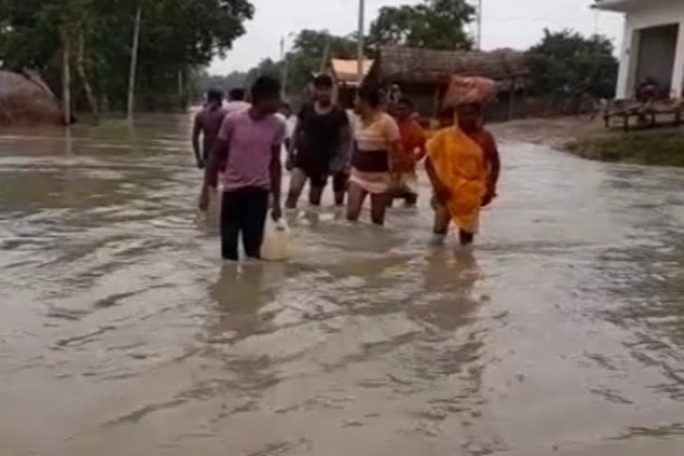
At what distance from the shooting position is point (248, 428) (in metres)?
4.46

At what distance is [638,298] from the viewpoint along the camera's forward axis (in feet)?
24.3

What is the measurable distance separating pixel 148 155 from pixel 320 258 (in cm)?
1326

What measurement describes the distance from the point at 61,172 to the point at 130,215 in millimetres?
5188

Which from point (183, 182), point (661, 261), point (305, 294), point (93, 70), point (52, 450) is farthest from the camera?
point (93, 70)

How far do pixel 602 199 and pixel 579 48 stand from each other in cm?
3465

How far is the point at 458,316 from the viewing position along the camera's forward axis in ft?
22.0

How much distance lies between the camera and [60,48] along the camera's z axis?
3875cm

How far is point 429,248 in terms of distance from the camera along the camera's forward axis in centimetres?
942

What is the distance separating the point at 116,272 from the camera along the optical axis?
783 centimetres

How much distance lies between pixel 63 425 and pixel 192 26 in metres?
54.7

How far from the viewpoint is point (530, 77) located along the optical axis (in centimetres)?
4000

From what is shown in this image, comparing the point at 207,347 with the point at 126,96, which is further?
the point at 126,96

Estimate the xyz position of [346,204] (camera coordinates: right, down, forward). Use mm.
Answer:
(51, -244, 11062)

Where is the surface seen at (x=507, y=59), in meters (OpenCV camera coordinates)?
(6.06, -6.19, 39.25)

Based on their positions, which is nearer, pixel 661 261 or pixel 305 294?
pixel 305 294

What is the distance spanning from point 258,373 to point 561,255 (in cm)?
477

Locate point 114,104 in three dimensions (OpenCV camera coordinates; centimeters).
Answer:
(-1214, -658, 5703)

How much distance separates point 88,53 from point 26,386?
4032 cm

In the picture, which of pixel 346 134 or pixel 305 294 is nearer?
pixel 305 294

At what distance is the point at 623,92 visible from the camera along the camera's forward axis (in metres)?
31.9

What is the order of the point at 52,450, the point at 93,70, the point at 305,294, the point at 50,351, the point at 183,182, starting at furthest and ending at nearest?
the point at 93,70 → the point at 183,182 → the point at 305,294 → the point at 50,351 → the point at 52,450

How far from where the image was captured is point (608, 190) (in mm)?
16141
